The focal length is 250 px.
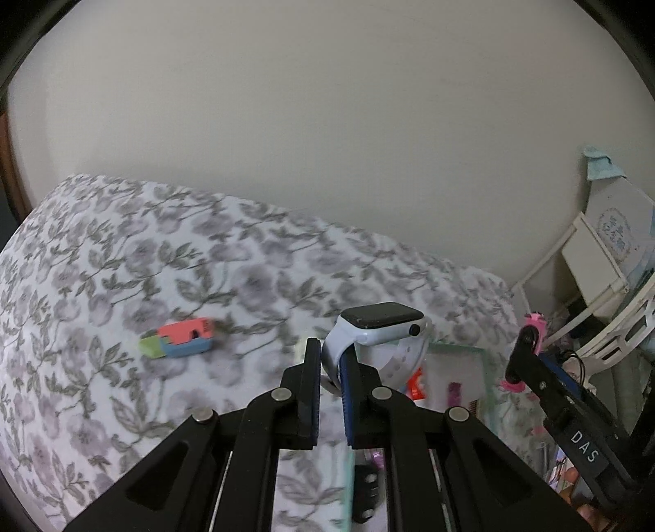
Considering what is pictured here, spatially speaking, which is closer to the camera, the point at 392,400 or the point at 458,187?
the point at 392,400

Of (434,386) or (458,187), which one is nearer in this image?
(434,386)

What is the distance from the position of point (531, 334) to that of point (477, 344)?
0.985ft

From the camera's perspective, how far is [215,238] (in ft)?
1.282

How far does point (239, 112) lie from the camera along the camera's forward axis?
353mm

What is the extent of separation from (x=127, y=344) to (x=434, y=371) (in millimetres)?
437

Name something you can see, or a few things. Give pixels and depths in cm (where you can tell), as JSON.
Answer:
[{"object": "green-rimmed bin", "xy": [455, 348], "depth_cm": 34.6}, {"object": "white watch", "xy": [379, 342], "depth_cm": 10.6}, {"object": "colorful block toy", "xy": [180, 339], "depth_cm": 26.2}, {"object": "flowery blanket", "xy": [102, 287]}]

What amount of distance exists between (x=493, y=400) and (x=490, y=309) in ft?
0.679

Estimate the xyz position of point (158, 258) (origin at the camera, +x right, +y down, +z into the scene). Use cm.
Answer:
(-26.9, -3.7, 33.8)

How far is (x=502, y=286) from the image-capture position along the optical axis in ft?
1.697

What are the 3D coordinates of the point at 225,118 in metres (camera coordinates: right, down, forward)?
(-0.183, -0.296, 0.361)

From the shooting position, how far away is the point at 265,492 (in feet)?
0.137

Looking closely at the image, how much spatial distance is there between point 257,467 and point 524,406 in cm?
52.8

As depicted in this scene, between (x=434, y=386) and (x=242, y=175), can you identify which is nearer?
(x=434, y=386)

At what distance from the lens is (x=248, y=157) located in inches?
16.49

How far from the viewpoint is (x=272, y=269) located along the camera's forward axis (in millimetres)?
376

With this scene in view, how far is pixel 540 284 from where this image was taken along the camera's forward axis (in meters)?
0.556

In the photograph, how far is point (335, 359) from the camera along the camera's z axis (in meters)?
0.112
